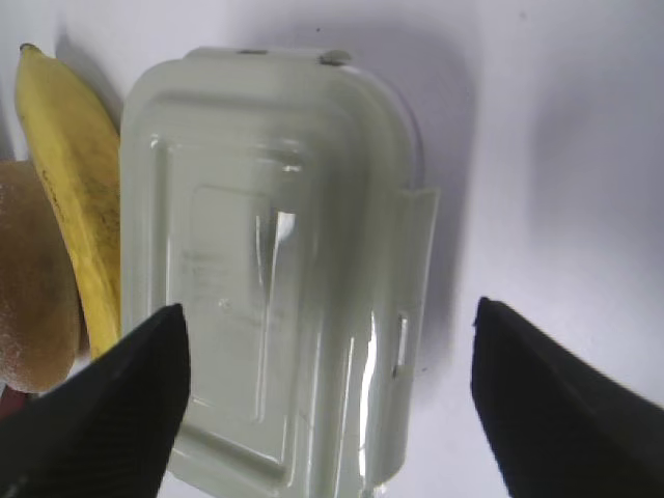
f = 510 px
### The point at (340, 339) — depth?
15.5 centimetres or so.

### Is the point at (450, 360) more in the foreground than the point at (605, 99)?
No

### farther from camera: the point at (453, 292) than the point at (47, 427)?
Yes

### Can you measure the point at (524, 166) to the point at (450, 360)?
Straight line: 7.9 centimetres.

### From the camera, how far is the point at (228, 275)?
I'd say 16.7 centimetres.

